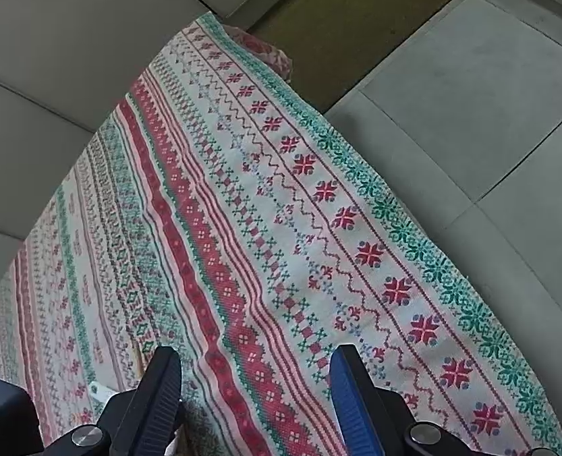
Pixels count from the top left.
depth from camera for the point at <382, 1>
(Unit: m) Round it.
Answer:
0.74 m.
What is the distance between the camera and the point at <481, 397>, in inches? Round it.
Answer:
Close to 7 in.
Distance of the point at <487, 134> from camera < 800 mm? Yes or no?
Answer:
yes
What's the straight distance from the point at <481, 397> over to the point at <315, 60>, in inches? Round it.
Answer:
approx 29 in
